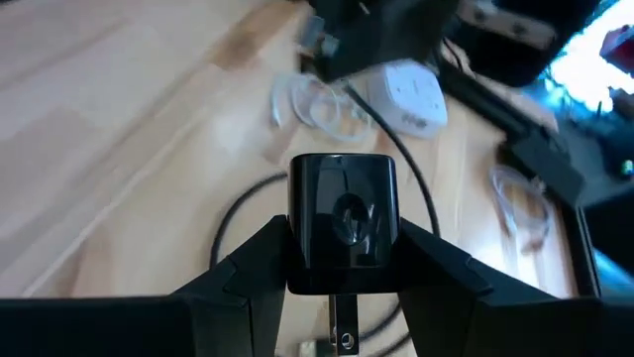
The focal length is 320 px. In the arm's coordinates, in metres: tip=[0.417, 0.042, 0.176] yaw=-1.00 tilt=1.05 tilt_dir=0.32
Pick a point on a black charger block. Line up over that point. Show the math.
Black charger block: at (341, 223)
Going straight down, the gripper lands at: (345, 231)
Gap right in the image ≈ -0.011 m
Gap up in the image ≈ -0.008 m (measured parallel to the ground, though from here the point appears above the landing spot)
Image right, in the arm's axes = (cos(yaw), sin(yaw)) = (cos(-1.00), sin(-1.00)) = (0.540, -0.841)
Image up, in the arm's axes = (-sin(yaw), cos(yaw)) = (0.841, 0.540)
Move = gap right × image right + gap up × image up = -0.011 × (0.540, -0.841) + (-0.008) × (0.841, 0.540) = (-0.013, 0.005) m
Goal = tip + move = (0.417, 0.042) + (-0.013, 0.005) = (0.404, 0.047) m
Distance to move = √((-0.013)² + 0.005²) = 0.014 m
Lined up before moving (within 0.02 m)? 0.014 < 0.02, so yes
